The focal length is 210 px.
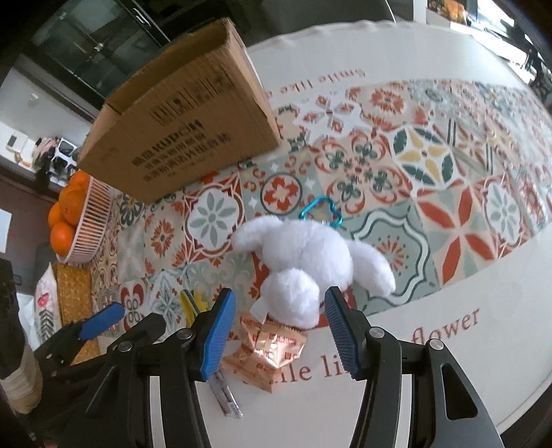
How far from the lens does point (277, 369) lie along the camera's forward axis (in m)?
0.167

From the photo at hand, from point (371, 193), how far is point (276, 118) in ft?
0.555

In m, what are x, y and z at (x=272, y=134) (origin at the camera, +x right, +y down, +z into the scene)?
(-0.007, -0.117, 0.222)

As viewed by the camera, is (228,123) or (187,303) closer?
(228,123)

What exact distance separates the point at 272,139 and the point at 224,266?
0.517ft

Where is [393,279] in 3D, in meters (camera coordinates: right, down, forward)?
(0.091, 0.034, 0.150)

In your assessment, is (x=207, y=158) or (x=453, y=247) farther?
(x=207, y=158)

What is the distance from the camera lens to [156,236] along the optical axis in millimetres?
283

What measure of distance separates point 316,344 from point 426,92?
37.7 centimetres

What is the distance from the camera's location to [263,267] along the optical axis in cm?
22.2

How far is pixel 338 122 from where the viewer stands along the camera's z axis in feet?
0.773

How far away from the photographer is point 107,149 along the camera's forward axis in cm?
16.2

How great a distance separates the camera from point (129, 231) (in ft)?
1.011

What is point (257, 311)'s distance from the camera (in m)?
0.164

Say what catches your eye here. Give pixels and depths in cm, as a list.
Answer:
- white plush rabbit [307,262]: 15.5 cm

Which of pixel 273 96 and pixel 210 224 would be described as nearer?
pixel 210 224

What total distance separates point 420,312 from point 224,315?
0.181 m

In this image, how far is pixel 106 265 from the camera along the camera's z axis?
0.319 meters
